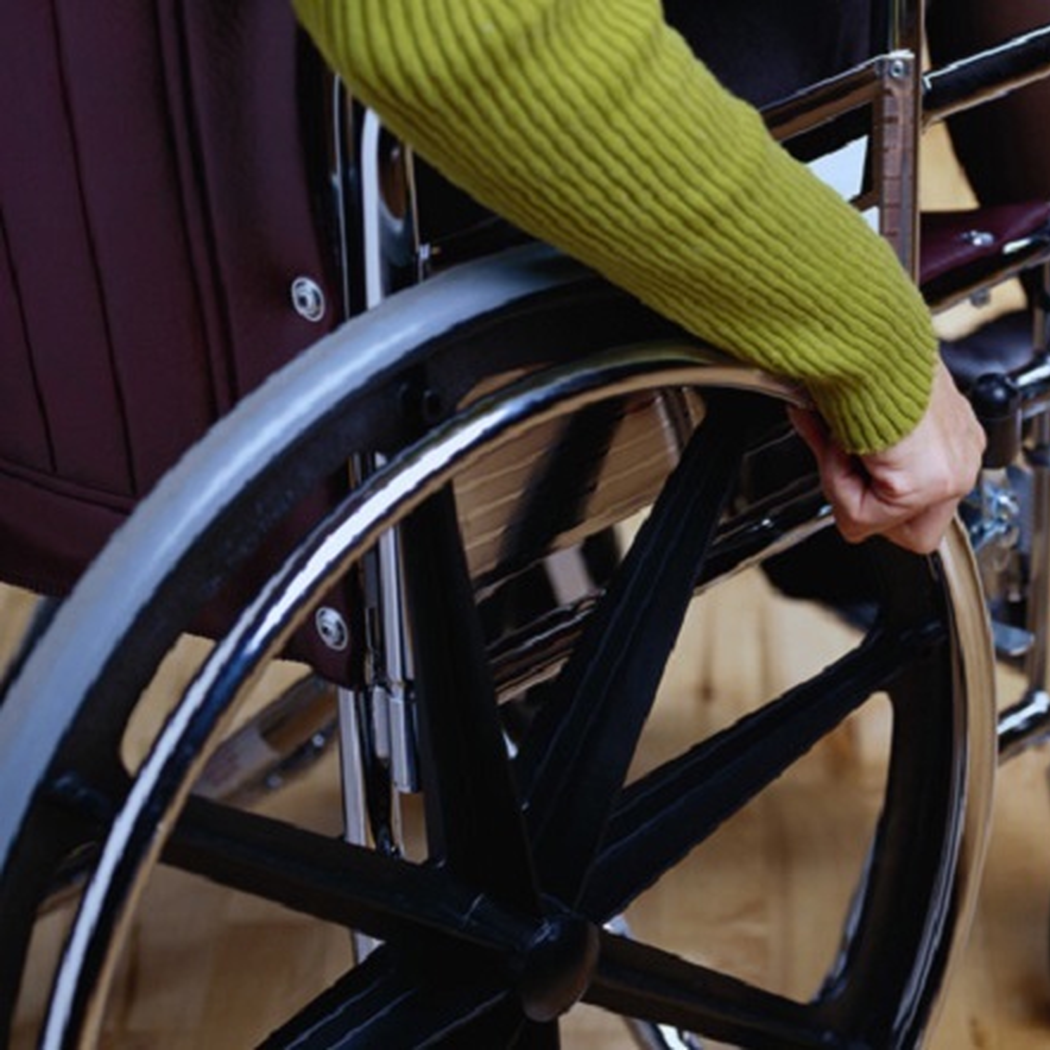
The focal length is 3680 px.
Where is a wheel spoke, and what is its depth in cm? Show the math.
Pixel: (625, 661)
Endpoints: (545, 884), (725, 409)
Size in pixels = √((725 − 545)² + (884 − 409)²) = 508 px
Actual size ≈ 23.2 cm
Depth = focal length × actual size ÷ size in pixels = 3680 × 23.2 ÷ 508 = 168.1 cm
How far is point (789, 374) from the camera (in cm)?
163.4
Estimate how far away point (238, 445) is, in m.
1.494
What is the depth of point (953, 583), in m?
1.810
